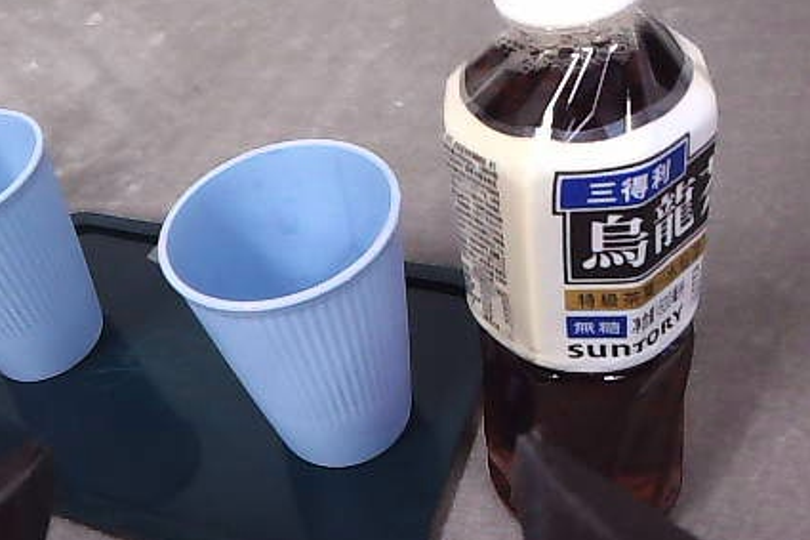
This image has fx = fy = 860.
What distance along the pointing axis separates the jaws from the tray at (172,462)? The tray at (172,462): 194 millimetres.
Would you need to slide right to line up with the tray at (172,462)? no
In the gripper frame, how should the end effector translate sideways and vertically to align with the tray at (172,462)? It's 45 millimetres to the left and 132 millimetres down in the gripper's frame.
